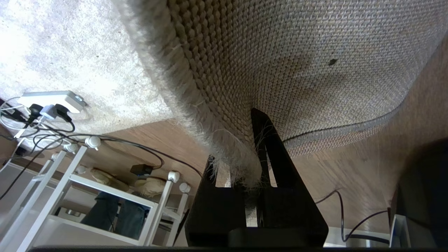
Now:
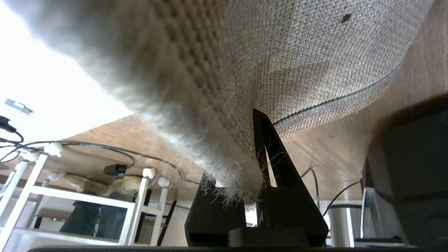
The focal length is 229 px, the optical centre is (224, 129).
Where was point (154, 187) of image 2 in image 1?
[174, 193]
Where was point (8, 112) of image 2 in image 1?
[69, 104]
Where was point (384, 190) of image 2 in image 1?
[418, 217]
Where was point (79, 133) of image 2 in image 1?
[120, 129]
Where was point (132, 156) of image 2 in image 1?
[161, 158]
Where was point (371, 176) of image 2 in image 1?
[403, 203]
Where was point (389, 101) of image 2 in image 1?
[429, 129]
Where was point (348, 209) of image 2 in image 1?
[367, 241]
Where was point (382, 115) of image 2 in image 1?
[419, 143]
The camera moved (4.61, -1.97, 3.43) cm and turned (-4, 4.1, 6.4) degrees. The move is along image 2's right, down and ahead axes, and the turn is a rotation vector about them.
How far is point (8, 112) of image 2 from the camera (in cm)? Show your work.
Same point in image 1: (69, 104)
Lens distortion: small
Corrected for the turn = (69, 104) rotated by (4, -4.1, -6.4) degrees = (40, 105)
Disparity in x = 40 - 8 = 32 px
Pixels from centre = 40 - 224 = -184 px
Depth = (focal length × move right - pixels from centre × move ahead) / disparity = (229 × 4.61 - (-184) × 3.43) / 32 = (1055.69 - (-631.12)) / 32 = 1686.81 / 32 = 52.7 cm
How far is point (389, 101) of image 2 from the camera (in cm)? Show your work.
Same point in image 1: (429, 129)
Lens distortion: small
Corrected for the turn = (429, 129) rotated by (4, -4.1, -6.4) degrees = (400, 93)
Disparity in x = 400 - 389 = 11 px
Pixels from centre = 400 - 224 = 176 px
Depth = (focal length × move right - pixels from centre × move ahead) / disparity = (229 × 4.61 - 176 × 3.43) / 11 = (1055.69 - 603.68) / 11 = 452.01 / 11 = 41.1 cm
